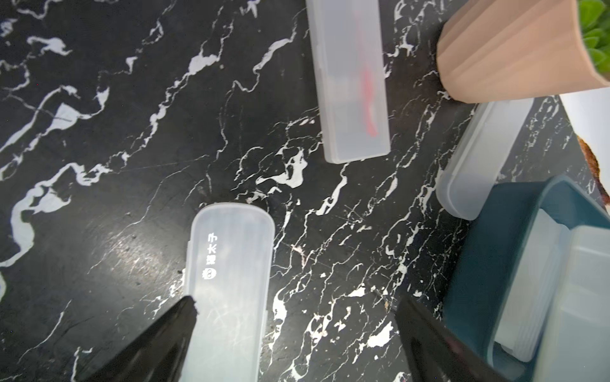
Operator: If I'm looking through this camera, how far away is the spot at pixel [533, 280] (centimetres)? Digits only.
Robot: 32.7
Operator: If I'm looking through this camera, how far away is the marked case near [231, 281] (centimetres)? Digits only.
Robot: 19.3
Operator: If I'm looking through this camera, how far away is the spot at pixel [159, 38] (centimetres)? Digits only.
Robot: 17.6
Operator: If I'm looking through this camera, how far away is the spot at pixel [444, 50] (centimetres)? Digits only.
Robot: 25.2
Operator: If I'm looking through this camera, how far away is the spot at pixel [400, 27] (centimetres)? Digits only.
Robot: 24.9
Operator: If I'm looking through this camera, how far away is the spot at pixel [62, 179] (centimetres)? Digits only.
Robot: 16.3
